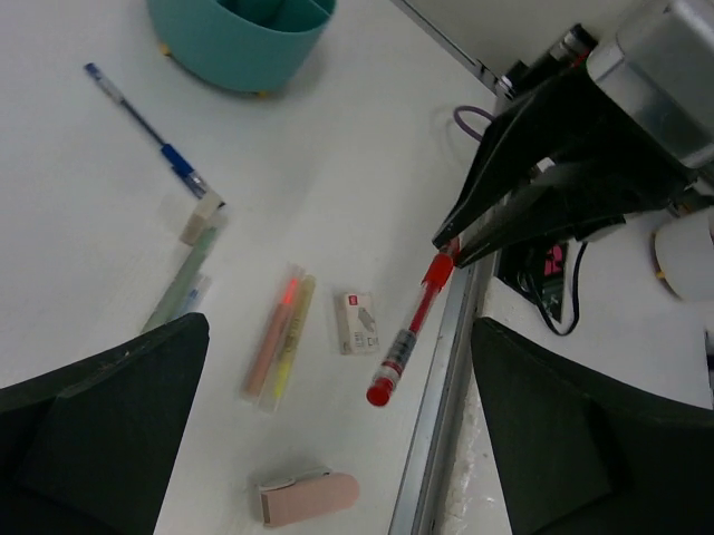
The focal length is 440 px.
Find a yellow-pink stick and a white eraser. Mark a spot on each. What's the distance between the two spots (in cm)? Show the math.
Yellow-pink stick: pixel (279, 334), depth ≈ 34.9 cm
White eraser: pixel (357, 321), depth ≈ 38.0 cm
Offset across the image ≈ 6.3 cm
Depth offset = 38.0 - 34.9 = 3.1 cm
Distance = √(offset across the image² + depth offset²) = √(6.3² + 3.1²) = 7.0 cm
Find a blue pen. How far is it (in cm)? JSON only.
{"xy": [145, 117], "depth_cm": 35.3}
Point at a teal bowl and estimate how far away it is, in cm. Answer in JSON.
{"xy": [240, 39], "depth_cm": 33.2}
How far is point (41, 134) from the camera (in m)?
0.309
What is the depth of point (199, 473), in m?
0.294
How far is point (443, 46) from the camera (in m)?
0.640
